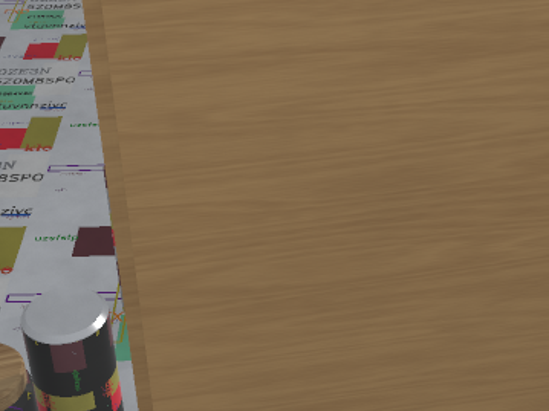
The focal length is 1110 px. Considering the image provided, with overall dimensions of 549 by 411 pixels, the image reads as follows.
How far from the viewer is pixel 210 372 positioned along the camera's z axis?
58.5cm

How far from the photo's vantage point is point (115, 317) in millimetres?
1031

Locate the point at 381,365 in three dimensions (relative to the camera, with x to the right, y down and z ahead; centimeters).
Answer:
(5.8, 8.7, 60.3)

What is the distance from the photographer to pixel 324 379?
60.2cm

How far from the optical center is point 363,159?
0.53 m

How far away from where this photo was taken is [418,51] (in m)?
0.50

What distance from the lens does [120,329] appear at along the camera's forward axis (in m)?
1.02

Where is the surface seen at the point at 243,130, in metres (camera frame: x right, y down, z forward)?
(-0.014, -0.034, 0.506)

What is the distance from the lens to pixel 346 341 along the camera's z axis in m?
0.59

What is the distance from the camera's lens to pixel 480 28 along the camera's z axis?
495 mm

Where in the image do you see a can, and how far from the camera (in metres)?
(74,367), 0.840 metres
